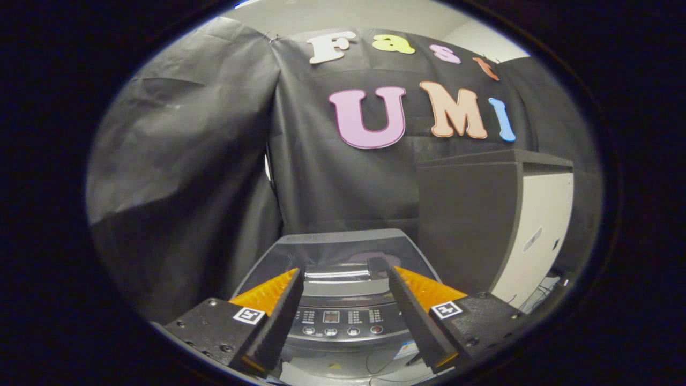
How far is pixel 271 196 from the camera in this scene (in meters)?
0.554

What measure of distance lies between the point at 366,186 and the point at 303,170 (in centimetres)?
21.9

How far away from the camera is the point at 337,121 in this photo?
0.541m

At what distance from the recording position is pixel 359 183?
1.875 ft

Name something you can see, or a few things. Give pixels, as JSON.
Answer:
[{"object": "cabinet", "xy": [493, 230]}, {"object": "washing machine", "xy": [343, 301]}]

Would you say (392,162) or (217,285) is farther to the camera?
(392,162)

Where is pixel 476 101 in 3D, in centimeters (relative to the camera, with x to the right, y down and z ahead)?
(56.2, -49.4, 48.0)

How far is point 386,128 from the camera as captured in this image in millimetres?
537

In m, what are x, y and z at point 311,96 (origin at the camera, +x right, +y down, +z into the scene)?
(-0.131, -0.431, 0.526)

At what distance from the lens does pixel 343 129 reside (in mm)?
545

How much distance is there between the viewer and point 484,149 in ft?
1.705

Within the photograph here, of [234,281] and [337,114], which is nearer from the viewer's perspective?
[234,281]

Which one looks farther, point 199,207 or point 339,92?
point 339,92

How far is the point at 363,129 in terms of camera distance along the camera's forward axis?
0.542 meters

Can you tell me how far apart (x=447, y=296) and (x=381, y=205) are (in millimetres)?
504

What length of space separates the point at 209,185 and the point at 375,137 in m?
0.520

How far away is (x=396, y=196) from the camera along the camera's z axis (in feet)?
1.878

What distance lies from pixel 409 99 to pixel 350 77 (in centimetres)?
24.0
